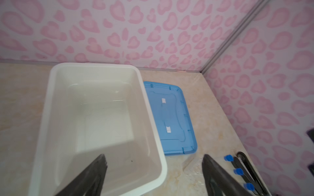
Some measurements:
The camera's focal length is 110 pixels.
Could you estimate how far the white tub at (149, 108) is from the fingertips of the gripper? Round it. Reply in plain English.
About 0.22 m.

